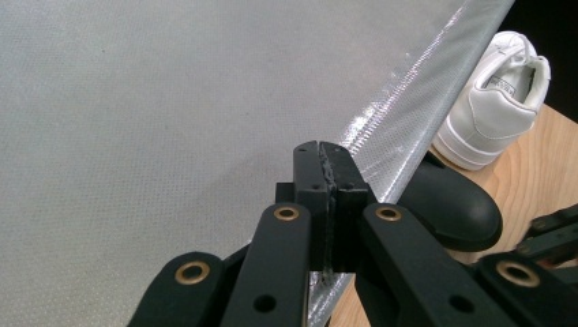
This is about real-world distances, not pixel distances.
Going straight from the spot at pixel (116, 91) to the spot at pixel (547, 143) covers 21.3 inches.
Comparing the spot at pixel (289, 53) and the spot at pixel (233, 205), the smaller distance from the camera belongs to the spot at pixel (233, 205).
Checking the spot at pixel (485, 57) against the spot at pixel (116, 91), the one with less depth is the spot at pixel (116, 91).
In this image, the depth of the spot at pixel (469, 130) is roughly 13.0 inches.
